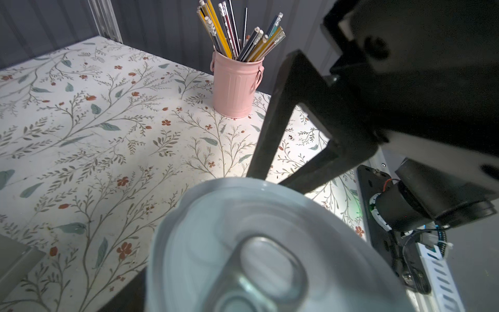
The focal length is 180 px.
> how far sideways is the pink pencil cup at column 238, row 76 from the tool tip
0.017m to the left
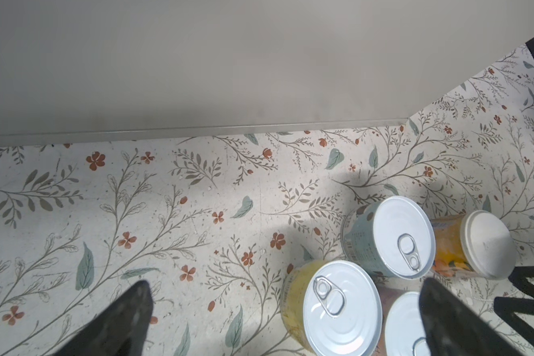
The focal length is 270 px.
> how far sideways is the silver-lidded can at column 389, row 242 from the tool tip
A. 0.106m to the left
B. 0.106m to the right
B
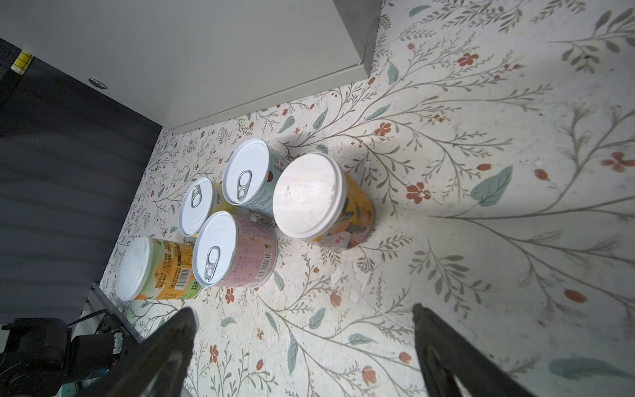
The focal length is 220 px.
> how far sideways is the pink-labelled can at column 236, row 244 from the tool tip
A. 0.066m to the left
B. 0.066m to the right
A
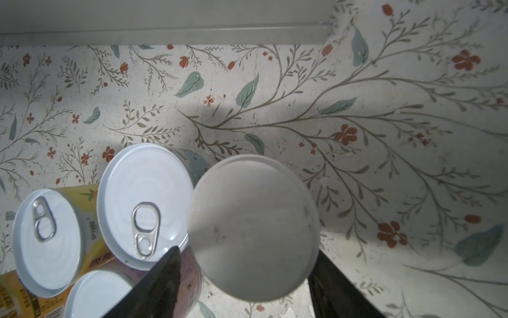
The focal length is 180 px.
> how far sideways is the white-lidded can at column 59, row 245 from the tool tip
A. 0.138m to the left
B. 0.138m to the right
A
